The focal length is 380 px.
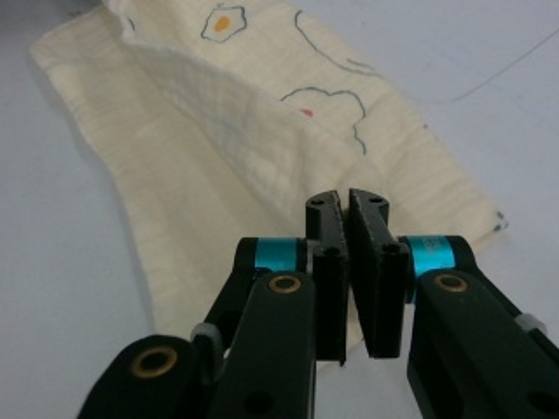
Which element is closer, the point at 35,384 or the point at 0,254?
the point at 35,384

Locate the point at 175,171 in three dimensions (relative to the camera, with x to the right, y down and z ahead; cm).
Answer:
(-5.4, -2.0, 20.2)

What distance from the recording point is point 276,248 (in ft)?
0.284

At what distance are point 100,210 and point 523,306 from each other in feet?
0.651

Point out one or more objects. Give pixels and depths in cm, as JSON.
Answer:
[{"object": "cloth", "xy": [220, 149], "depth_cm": 19.4}]

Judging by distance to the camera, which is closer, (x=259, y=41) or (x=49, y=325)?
(x=49, y=325)

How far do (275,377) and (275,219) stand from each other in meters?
0.126

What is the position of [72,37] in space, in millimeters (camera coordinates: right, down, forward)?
(-145, -121, 275)

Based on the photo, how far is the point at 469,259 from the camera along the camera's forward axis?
0.078 metres

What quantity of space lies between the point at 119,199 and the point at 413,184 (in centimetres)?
14.6

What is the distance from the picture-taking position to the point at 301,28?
8.20 inches

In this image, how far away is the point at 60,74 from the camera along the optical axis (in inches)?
10.18

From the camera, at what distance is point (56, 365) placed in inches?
6.60

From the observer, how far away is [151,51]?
21.0 cm

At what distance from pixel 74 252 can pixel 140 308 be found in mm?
50

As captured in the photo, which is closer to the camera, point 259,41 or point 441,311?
point 441,311

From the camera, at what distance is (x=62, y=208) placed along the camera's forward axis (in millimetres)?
206

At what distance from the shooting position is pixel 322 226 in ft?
0.300
